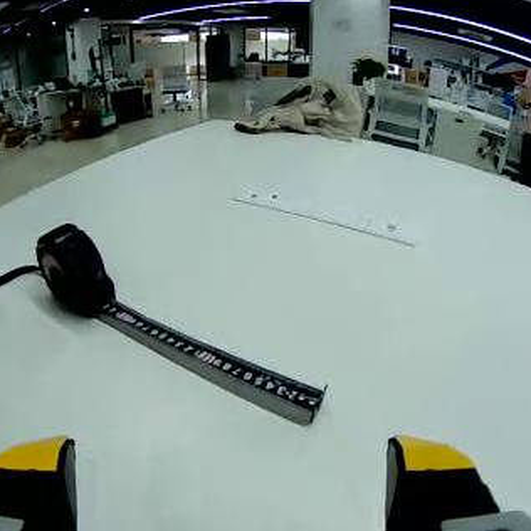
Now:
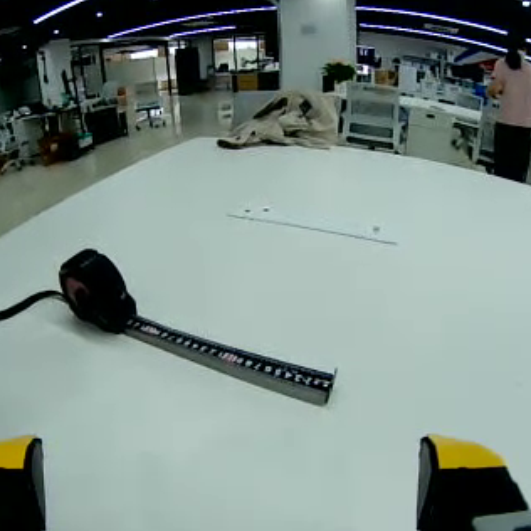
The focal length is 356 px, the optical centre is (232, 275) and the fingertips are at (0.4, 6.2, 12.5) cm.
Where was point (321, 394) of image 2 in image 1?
[306, 412]
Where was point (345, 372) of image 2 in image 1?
[334, 390]
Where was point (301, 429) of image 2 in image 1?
[281, 448]
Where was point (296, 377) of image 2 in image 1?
[279, 389]
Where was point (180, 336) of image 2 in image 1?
[156, 328]
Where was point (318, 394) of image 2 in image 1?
[303, 411]
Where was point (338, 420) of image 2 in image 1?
[323, 443]
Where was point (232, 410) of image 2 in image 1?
[207, 418]
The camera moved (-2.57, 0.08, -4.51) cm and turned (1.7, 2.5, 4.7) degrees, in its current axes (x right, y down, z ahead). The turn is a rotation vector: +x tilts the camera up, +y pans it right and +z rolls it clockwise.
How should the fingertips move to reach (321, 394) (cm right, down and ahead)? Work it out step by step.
Same point in image 1: (306, 412)
Lens distortion: large, but it has little effect on this depth
Corrected for the turn = (306, 412) rotated by (-1.7, -2.5, -4.7) degrees = (302, 417)
Parallax in y = 417 - 394 = 23 px
Pixels from centre = 417 - 275 = 142 px
Depth = (focal length × move down - pixels from centre × move ahead) / parallax = (356 × 0.08 - 142 × (-4.51)) / 23 = (28.48 - (-640.42)) / 23 = 668.9 / 23 = 29.1 cm
Right of the camera ≈ 7.7 cm
Down from the camera ≈ 10.3 cm
Offset = (right, down, depth) - fingertips = (7.7, 10.3, 29.1) - (0.4, 6.2, 12.5) = (7.3, 4.1, 16.6) cm
Between the fingers? no
